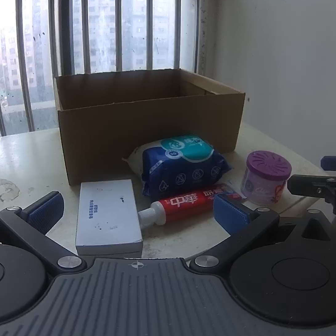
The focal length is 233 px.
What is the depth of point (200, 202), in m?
0.253
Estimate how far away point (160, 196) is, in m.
0.262
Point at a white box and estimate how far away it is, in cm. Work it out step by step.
Location: (108, 215)
Edge pixels: (77, 220), (138, 216)
Size in the image = √((138 − 77)² + (220 − 216)²) = 61 px
Real size ≈ 5.7 cm
Depth = focal length × real size / size in the image = 233 × 5.7 / 61 = 21.8 cm
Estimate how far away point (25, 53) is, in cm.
72.3
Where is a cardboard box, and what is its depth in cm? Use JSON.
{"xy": [150, 129], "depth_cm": 30.6}
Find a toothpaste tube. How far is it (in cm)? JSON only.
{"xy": [184, 206], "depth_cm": 24.4}
